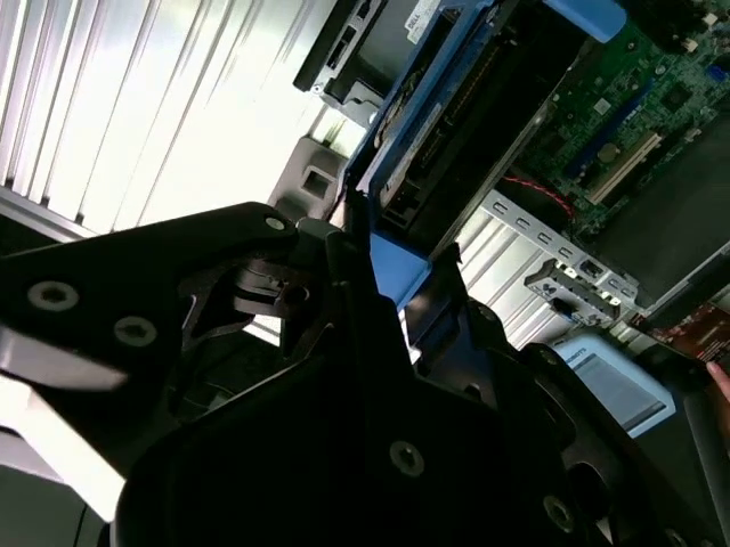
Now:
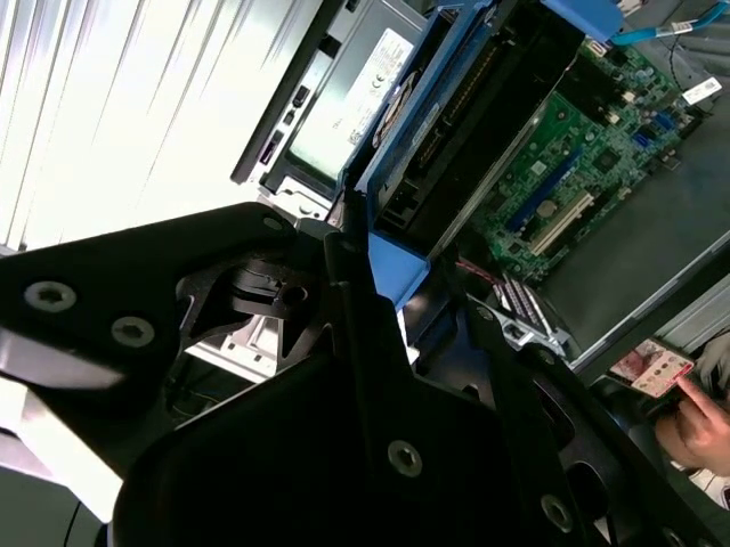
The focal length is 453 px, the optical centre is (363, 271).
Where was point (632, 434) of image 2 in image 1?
[686, 405]
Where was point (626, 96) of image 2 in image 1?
[708, 19]
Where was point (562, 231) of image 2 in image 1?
[623, 179]
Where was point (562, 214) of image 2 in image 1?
[624, 159]
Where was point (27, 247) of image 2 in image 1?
[50, 202]
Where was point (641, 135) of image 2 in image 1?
[718, 67]
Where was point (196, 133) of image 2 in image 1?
[235, 70]
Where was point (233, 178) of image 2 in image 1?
[297, 84]
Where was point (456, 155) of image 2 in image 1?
moved
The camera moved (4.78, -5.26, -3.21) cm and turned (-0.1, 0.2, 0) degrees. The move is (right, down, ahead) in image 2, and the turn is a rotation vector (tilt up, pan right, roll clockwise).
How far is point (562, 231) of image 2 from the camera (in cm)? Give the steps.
Match in image 1: (623, 179)
Lens distortion: small
With the camera's turn undone = (623, 179) rotated by (0.1, -0.2, 0) degrees = (621, 178)
Shift in x = 621 − 562 = 59 px
Pixels from centre = 621 − 363 = 258 px
Depth = (focal length × move right − pixels from centre × move ahead) / shift = (453 × 4.78 − 258 × (-3.21)) / 59 = (2165.34 − (-828.18)) / 59 = 2993.52 / 59 = 50.7 cm
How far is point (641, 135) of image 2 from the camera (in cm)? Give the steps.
Match in image 1: (718, 67)
Lens distortion: small
With the camera's turn undone = (718, 67) rotated by (0.1, -0.2, 0) degrees = (716, 67)
Shift in x = 716 − 641 = 75 px
Pixels from centre = 716 − 363 = 353 px
Depth = (focal length × move right − pixels from centre × move ahead) / shift = (453 × 4.78 − 353 × (-3.21)) / 75 = (2165.34 − (-1133.13)) / 75 = 3298.47 / 75 = 44.0 cm
